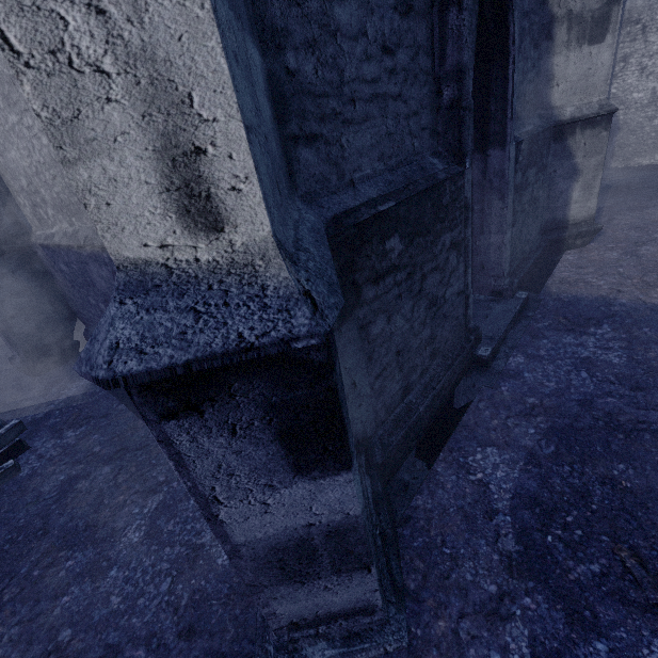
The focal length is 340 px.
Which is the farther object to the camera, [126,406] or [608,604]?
[126,406]

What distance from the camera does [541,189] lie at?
604 centimetres

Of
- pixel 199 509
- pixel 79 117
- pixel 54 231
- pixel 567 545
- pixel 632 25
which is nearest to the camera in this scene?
pixel 79 117

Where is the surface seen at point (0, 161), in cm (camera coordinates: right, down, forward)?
(-524, -267, 536)

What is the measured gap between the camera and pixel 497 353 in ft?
14.9

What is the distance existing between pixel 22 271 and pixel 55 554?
17.7 feet

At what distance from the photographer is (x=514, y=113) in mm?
4264

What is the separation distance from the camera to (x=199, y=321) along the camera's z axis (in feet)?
3.13

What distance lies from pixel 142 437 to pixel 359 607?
3700 mm

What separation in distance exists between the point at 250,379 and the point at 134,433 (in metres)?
4.42

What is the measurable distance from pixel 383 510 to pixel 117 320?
2.37 meters

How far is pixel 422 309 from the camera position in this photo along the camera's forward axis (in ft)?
10.9

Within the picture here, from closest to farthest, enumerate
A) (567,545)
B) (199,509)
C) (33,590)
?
(199,509)
(567,545)
(33,590)

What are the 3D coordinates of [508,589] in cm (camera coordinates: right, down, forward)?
(123, 180, 238)

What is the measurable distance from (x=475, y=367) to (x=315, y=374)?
12.5 ft

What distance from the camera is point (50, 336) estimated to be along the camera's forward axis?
22.3ft

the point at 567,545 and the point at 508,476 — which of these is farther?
the point at 508,476

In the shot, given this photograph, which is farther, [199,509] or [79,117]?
[199,509]

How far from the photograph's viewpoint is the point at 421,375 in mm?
3599

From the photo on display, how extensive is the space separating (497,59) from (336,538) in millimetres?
5219

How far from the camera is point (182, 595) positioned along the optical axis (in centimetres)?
273

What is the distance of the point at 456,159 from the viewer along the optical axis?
344 centimetres

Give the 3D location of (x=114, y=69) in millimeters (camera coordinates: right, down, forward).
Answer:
(-504, -609, 792)
